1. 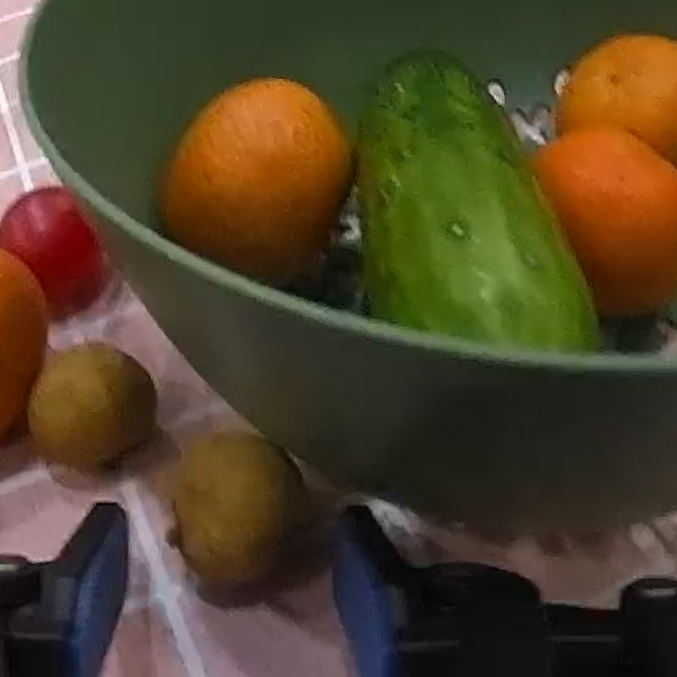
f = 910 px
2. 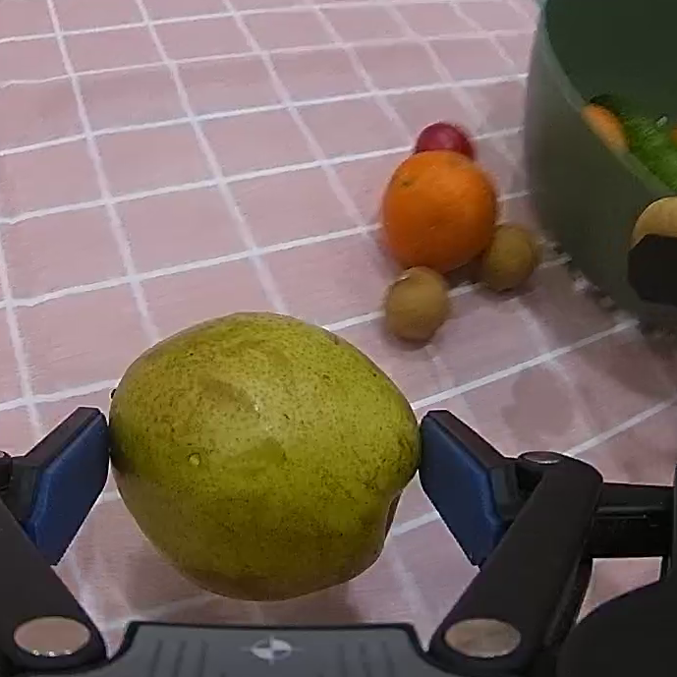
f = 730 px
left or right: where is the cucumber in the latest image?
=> right
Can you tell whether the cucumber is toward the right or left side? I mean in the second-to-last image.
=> right
